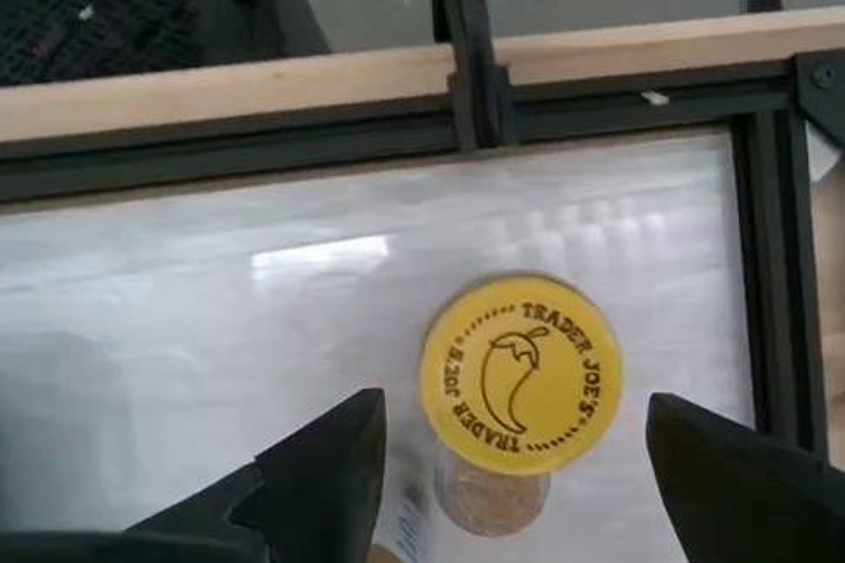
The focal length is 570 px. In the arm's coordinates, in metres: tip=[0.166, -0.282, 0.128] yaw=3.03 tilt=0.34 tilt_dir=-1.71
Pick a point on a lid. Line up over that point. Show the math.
Lid: at (520, 354)
Where the gripper would land: (512, 391)
Gap right in the picture: about 0.002 m
Gap up in the picture: about 0.009 m
Picture right, in the arm's axes = (cos(yaw), sin(yaw)) = (cos(3.03), sin(3.03)) = (-0.994, 0.111)
Picture up, in the arm's axes = (-sin(yaw), cos(yaw)) = (-0.111, -0.994)
Move = gap right * picture right + gap up * picture up = 0.002 * (-0.994, 0.111) + 0.009 * (-0.111, -0.994) = (-0.003, -0.009) m
Goal = tip + move = (0.166, -0.282) + (-0.003, -0.009) = (0.163, -0.291) m
Length of the move = sqrt((-0.003)^2 + (-0.009)^2) = 0.009 m
Already lined up (within 0.02 m)? 0.009 < 0.02, so yes
